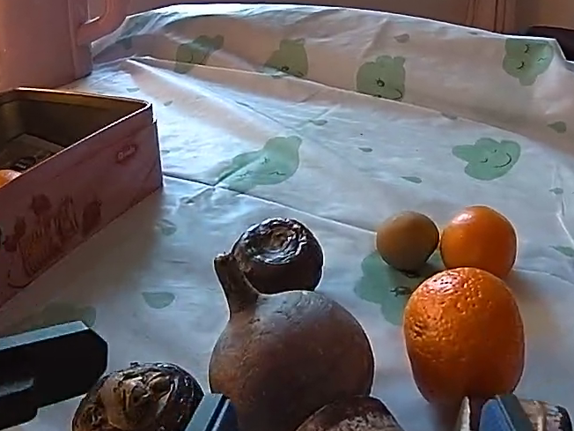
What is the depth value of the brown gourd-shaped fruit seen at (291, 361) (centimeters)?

14

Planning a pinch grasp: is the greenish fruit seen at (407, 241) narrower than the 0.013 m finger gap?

No.

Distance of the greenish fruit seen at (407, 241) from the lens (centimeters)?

23

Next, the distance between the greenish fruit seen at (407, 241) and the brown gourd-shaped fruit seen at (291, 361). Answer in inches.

4

